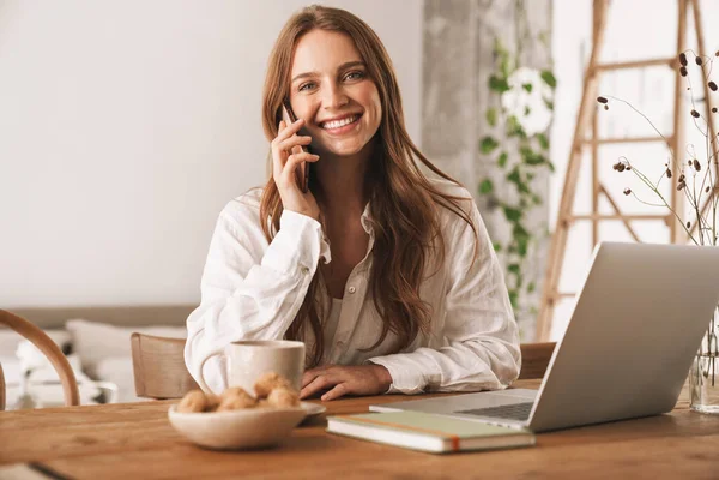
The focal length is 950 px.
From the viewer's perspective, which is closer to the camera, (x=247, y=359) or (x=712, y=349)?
(x=247, y=359)

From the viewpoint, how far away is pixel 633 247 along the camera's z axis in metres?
1.14

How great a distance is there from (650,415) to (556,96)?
4.36m

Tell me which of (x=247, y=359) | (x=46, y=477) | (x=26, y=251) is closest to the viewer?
(x=46, y=477)

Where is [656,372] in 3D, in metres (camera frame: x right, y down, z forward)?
(0.42, 0.19, 1.34)

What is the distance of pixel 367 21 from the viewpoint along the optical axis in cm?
479

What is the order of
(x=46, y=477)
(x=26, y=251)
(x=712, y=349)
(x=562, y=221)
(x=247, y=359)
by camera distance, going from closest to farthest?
(x=46, y=477) → (x=247, y=359) → (x=712, y=349) → (x=26, y=251) → (x=562, y=221)

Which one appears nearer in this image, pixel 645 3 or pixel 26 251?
pixel 26 251

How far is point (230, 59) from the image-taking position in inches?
175

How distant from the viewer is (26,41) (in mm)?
4039

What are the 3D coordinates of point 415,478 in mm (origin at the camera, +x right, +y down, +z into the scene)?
(55, 234, 935)

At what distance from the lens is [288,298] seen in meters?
1.69

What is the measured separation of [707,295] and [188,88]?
337cm

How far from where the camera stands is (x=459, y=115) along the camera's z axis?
4988mm

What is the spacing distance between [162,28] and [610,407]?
3.44 metres

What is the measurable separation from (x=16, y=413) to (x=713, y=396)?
40.3 inches

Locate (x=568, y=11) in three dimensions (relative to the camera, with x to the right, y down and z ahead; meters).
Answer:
(1.21, -1.32, 5.49)

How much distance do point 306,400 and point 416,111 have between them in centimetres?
357

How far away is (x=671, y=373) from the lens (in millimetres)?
1374

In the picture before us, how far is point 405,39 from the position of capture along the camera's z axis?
16.0 ft

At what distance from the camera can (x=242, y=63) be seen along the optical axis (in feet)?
14.7

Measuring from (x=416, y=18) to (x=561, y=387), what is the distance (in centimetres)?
397

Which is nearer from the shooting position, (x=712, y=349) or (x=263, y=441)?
(x=263, y=441)
